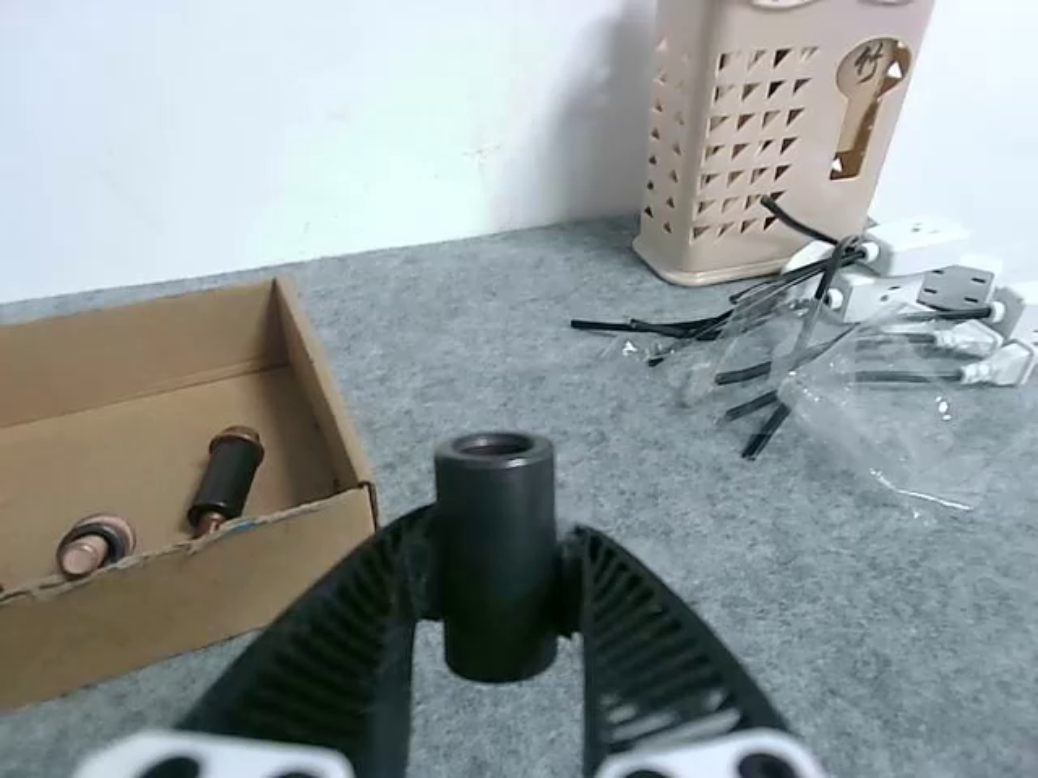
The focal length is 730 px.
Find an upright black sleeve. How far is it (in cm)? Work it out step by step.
Location: (492, 545)
Edges: (433, 556), (560, 556)
Span in the image = 560 - 433 = 127 px
Actual span ≈ 2.1 cm
Distance from the camera = focal length * actual span / span in the image = 730 * 2.1 / 127 = 12.1 cm
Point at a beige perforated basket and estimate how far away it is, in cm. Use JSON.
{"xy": [779, 130], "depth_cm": 44.0}
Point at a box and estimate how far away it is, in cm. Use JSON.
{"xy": [146, 485], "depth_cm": 31.0}
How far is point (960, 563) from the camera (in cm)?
29.2
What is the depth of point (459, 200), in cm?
52.2
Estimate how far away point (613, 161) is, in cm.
54.5
